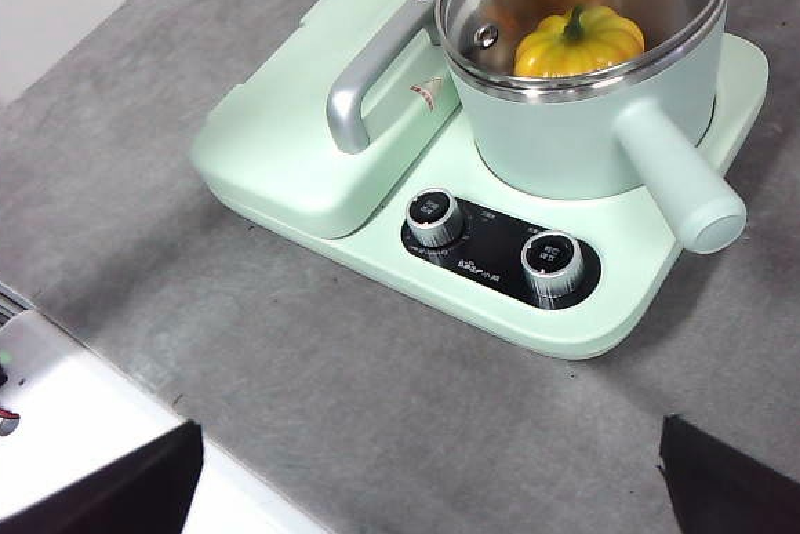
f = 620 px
Measuring the gap starting at the pumpkin and ending at the gripper, which direction would the ruler point, from the camera's view, left or right? Return JSON.
Answer:
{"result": "left"}
If grasping right here misses the pumpkin, should the retry be further to the right or left in the camera view? Return JSON.
Answer:
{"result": "right"}
